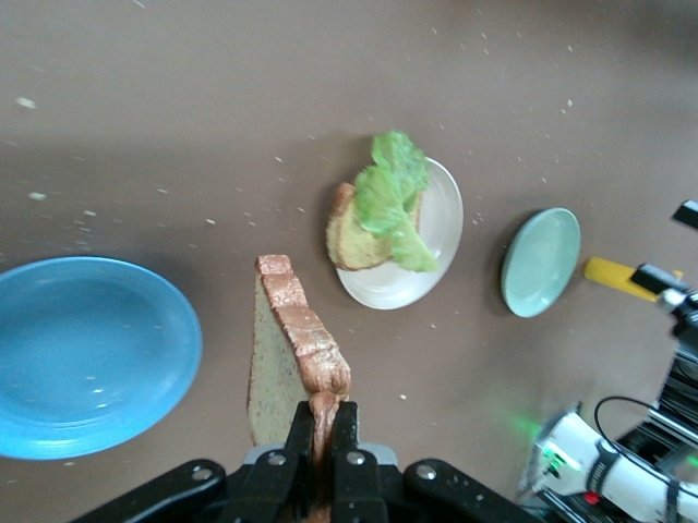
Comparing how far the blue plate seen at (x=93, y=353) and pixel (x=121, y=36) are from the camera, the nearer is pixel (x=121, y=36).
The straight-line distance between the blue plate seen at (x=93, y=353) and pixel (x=613, y=134) is 0.856 m.
Measured from the camera, pixel (x=566, y=108) is 0.653 m away.
Along the camera's viewing axis, pixel (x=678, y=73) is 0.803 m out.
Of pixel (x=613, y=134) and pixel (x=354, y=323), the one sitting further away is pixel (x=613, y=134).
The vector from pixel (x=245, y=262) to pixel (x=351, y=291) has a length of 0.134 m.
The z-distance from the camera to pixel (x=351, y=291) is 0.511 m.
Pixel (x=245, y=262) is at a depth of 0.447 m.
